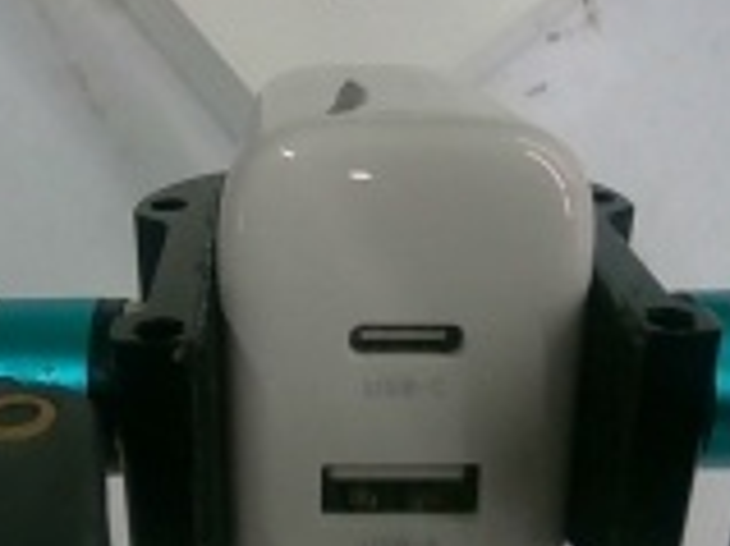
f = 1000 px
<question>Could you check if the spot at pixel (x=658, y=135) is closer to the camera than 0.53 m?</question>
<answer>Yes.</answer>
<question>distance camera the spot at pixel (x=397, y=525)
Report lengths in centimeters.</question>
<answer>9.6 cm.</answer>
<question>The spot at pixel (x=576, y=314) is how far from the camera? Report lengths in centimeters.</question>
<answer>9.3 cm.</answer>
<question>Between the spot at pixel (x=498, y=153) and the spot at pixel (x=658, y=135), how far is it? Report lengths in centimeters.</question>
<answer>13.9 cm.</answer>
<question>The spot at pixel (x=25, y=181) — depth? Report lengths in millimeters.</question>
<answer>193 mm.</answer>
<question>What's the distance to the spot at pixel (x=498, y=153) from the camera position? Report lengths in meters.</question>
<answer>0.088 m.</answer>
